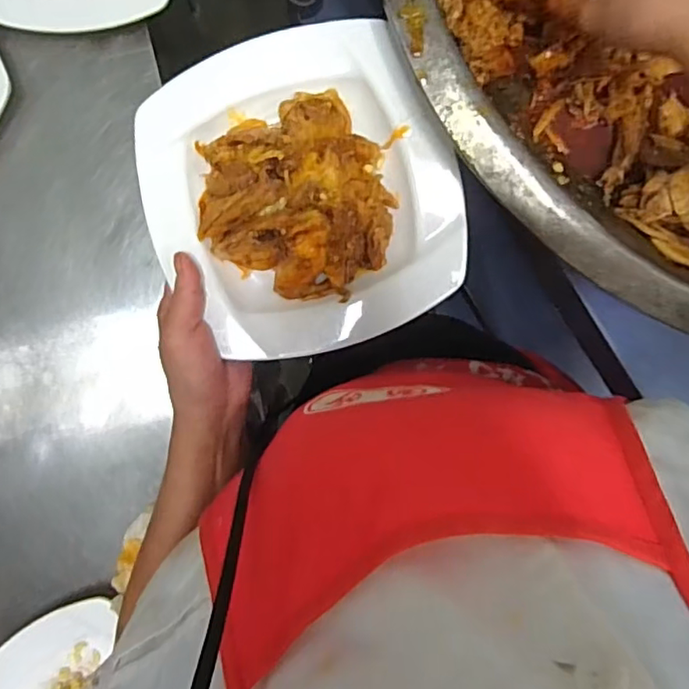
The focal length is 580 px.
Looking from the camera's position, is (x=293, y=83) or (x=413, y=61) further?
(x=293, y=83)

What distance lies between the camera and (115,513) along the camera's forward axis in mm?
535

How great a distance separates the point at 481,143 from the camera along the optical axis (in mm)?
341

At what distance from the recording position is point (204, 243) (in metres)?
0.395

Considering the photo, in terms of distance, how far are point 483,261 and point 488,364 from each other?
1.284ft

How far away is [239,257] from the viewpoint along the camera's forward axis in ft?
1.296

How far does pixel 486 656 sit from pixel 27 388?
463mm

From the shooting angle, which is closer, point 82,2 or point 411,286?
point 411,286

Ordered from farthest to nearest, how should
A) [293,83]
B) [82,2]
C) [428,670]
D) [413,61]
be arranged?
[82,2]
[293,83]
[413,61]
[428,670]

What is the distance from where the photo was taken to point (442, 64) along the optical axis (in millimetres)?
332

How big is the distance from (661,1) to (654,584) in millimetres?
312

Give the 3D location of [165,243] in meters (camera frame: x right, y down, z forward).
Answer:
(-0.124, -0.070, 0.388)

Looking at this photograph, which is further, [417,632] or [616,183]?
[616,183]

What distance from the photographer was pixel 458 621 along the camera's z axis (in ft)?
0.685

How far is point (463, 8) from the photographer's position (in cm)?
44.8

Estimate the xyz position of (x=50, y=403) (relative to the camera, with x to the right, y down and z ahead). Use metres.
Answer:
(-0.272, 0.053, 0.514)

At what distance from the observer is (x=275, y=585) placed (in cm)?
24.7

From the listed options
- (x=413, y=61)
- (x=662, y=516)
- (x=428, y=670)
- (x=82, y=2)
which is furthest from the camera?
(x=82, y=2)

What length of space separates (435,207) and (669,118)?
0.249m

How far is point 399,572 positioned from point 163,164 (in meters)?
0.298

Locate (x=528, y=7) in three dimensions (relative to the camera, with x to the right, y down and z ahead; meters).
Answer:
(0.140, -0.263, 0.459)

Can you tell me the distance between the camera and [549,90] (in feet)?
1.599
